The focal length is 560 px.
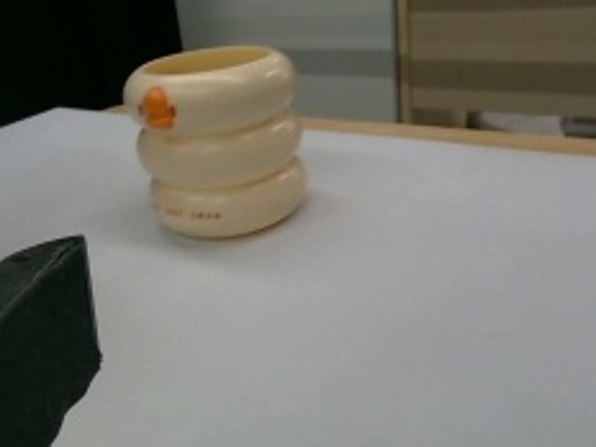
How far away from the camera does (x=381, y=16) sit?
146.4 cm

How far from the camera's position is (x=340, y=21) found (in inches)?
59.80

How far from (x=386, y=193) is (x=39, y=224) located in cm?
24.5

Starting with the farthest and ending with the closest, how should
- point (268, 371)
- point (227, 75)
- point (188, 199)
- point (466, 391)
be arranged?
point (188, 199) → point (227, 75) → point (268, 371) → point (466, 391)

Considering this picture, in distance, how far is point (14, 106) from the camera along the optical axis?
57.36 inches

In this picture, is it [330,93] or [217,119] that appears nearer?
[217,119]

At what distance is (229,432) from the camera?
8.20 inches

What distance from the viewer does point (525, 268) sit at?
0.928ft

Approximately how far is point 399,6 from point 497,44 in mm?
268

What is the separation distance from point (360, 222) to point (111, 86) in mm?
1419

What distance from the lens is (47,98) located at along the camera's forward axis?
1.521 m

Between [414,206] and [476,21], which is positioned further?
[476,21]

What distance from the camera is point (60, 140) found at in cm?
58.4

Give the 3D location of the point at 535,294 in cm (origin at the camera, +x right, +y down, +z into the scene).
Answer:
(11.3, 3.4, 26.3)

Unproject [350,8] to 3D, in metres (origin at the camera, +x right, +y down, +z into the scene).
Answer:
(0.141, -0.575, 1.489)

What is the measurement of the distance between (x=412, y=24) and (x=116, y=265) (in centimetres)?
131.8

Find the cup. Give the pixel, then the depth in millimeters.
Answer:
(217, 142), 314 millimeters

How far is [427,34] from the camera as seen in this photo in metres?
1.453
